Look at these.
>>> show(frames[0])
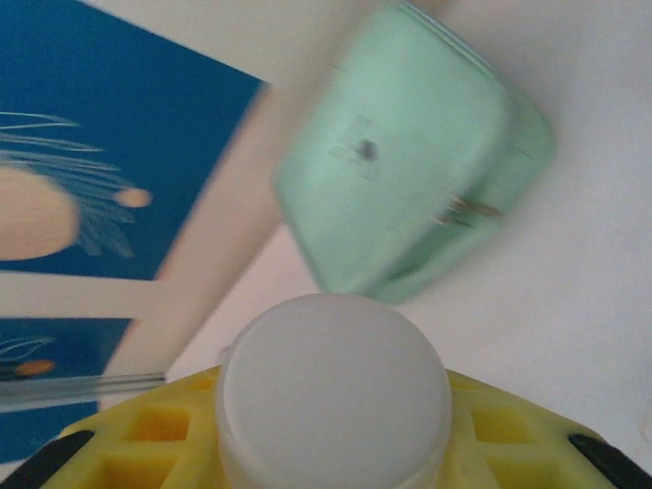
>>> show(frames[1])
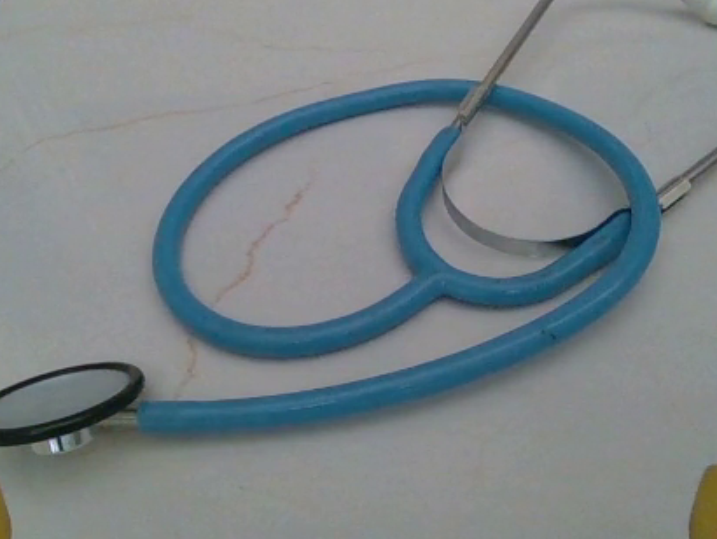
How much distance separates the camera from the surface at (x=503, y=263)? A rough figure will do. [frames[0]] 36 centimetres
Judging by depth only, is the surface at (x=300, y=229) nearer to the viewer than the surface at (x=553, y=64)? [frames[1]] yep
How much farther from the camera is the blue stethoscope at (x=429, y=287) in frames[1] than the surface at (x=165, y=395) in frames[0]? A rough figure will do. 13 centimetres
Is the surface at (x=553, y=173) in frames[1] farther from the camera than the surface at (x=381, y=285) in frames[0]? nope
